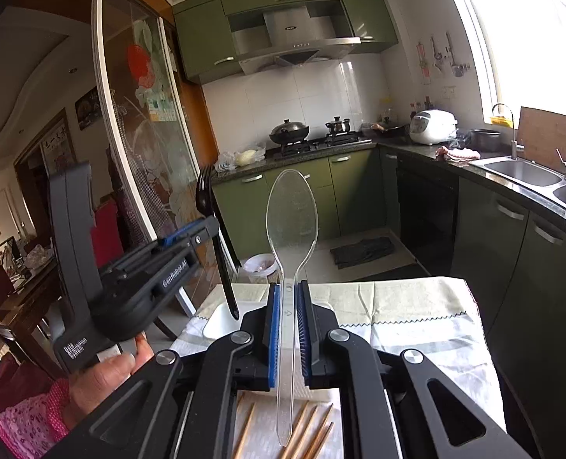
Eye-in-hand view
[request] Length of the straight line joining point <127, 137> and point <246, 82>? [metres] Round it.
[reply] 1.5 m
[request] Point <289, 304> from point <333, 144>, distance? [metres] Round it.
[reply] 1.8 m
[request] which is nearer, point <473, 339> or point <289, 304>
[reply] point <289, 304>
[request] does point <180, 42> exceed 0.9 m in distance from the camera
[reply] yes
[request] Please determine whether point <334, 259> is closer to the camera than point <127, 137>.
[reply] no
